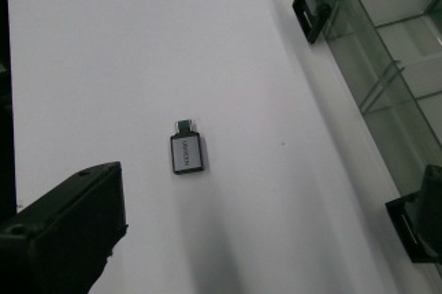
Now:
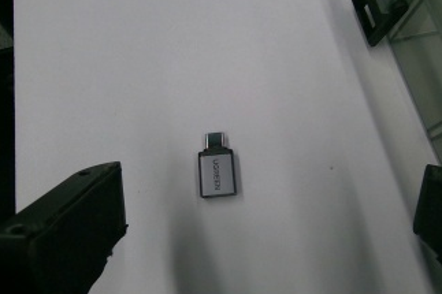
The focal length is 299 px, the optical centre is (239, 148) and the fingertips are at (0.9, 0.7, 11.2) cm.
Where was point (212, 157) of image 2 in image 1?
[182, 139]
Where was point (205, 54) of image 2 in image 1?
[174, 56]
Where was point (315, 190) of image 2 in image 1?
[270, 162]
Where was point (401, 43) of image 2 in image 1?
[336, 39]
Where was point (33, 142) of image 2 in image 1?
[31, 140]
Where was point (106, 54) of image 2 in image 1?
[90, 63]
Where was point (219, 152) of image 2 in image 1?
[188, 135]
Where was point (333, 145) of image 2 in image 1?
[284, 125]
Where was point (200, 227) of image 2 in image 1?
[174, 199]
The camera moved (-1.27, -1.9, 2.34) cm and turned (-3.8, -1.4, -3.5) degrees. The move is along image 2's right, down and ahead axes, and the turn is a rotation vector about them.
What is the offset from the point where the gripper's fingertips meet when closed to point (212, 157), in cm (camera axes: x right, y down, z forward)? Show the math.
Match in image 1: (182, 139)
Lens distortion: small
Without the rotation = (182, 139) rotated by (3.8, 1.4, 3.5) degrees = (191, 116)
Parallax in y = 116 - 157 = -41 px
Pixels from centre = 116 - 148 = -32 px
Depth = (focal length * move down - pixels from centre * move ahead) / parallax = (299 * (-1.9) - (-32) * 2.34) / (-41) = (-568.1 - (-74.88)) / (-41) = -493.22 / (-41) = 12.0 cm
Right of the camera = (x - centre x) * depth / focal length = (212 - 239) * 12.0 / 299 = -1.1 cm
Down from the camera = (y - centre y) * depth / focal length = (157 - 148) * 12.0 / 299 = 0.4 cm
Offset = (right, down, depth) - fingertips = (-1.1, 0.4, 12.0) - (0.9, 0.7, 11.2) = (-2.0, -0.3, 0.8) cm
If I closed now, would that point be between the fingertips? maybe
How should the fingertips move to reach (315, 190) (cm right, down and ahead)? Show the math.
Match in image 1: (270, 162)
Lens distortion: small
Without the rotation = (270, 162) rotated by (3.8, 1.4, 3.5) degrees = (277, 144)
Parallax in y = 144 - 190 = -46 px
Pixels from centre = 144 - 148 = -4 px
Depth = (focal length * move down - pixels from centre * move ahead) / parallax = (299 * (-1.9) - (-4) * 2.34) / (-46) = (-568.1 - (-9.36)) / (-46) = -558.74 / (-46) = 12.1 cm
Right of the camera = (x - centre x) * depth / focal length = (315 - 239) * 12.1 / 299 = 3.1 cm
Down from the camera = (y - centre y) * depth / focal length = (190 - 148) * 12.1 / 299 = 1.7 cm
Offset = (right, down, depth) - fingertips = (3.1, 1.7, 12.1) - (0.9, 0.7, 11.2) = (2.2, 1.0, 0.9) cm
If I closed now, would that point be between the fingertips? maybe
